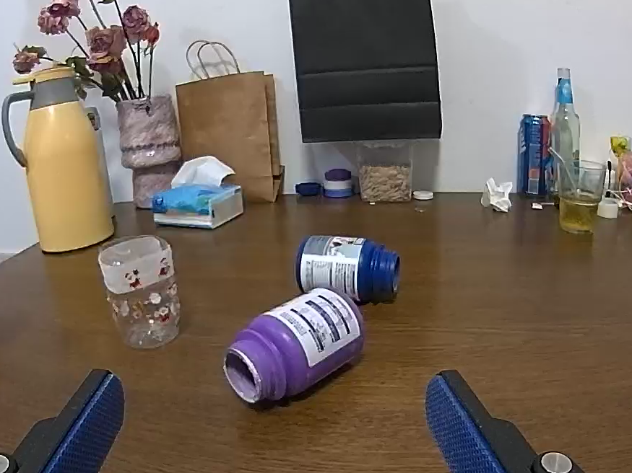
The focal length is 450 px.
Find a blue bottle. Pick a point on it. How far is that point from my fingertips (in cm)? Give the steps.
Where the fingertips would meet: pixel (278, 372), depth ≈ 12.9 cm
Blue bottle: pixel (347, 267), depth ≈ 41.8 cm
Ahead = object depth − fingertip depth = 41.8 − 12.9 = 28.9 cm
Right of the fingertips ≈ 6.8 cm
Down from the fingertips ≈ -2.0 cm
Distance = √(ahead² + right² + down²) = √(28.9² + 6.8² + (-2.0)²) = 29.8 cm
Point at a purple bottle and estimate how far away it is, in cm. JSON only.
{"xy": [298, 343], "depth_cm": 29.0}
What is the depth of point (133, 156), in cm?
87.3
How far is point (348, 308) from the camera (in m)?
0.321
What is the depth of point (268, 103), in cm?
85.3
